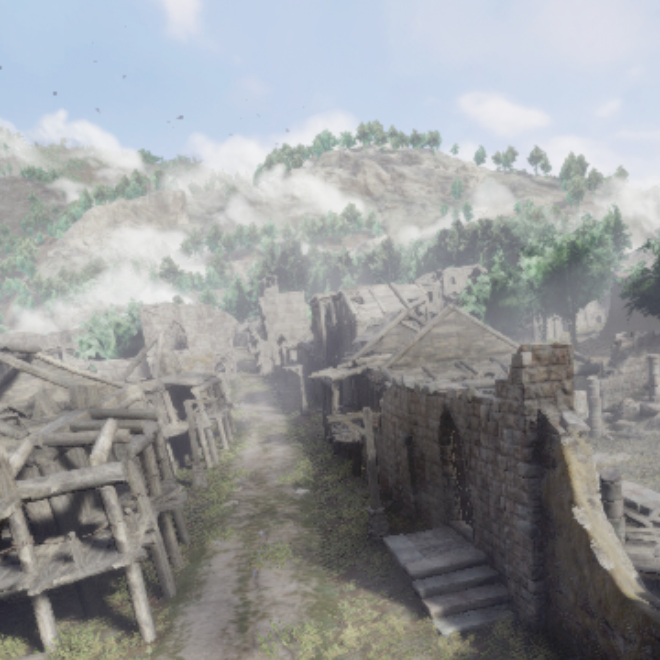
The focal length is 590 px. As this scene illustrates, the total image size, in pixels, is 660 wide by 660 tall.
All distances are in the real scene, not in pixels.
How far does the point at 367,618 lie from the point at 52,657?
8.10 metres

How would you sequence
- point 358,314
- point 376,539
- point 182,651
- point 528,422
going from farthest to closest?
point 358,314
point 376,539
point 182,651
point 528,422

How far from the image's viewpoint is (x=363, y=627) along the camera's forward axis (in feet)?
47.0

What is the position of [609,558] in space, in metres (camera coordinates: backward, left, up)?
(-10.85, -5.54, -4.52)

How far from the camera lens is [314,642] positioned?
44.6 feet

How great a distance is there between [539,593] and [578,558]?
6.49 feet

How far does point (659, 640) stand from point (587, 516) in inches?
109

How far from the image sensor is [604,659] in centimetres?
1087

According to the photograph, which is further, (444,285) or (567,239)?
(444,285)

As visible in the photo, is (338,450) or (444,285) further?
(444,285)

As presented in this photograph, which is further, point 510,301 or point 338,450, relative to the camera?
point 510,301

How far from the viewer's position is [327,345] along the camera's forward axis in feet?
194

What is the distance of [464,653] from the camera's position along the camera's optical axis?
12.4 meters

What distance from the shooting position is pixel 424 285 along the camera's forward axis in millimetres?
56119

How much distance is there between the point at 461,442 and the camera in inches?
708

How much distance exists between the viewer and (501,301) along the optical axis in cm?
4466

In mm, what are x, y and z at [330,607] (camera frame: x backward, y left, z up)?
(-15342, -34, -7749)

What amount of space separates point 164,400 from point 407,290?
2562cm

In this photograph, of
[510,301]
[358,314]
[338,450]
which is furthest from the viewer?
[358,314]

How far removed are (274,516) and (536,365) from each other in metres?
14.7

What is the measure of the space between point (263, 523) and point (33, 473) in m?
9.23

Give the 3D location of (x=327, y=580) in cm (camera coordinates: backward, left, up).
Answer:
(-1709, 7, -773)

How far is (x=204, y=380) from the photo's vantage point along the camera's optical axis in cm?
4259
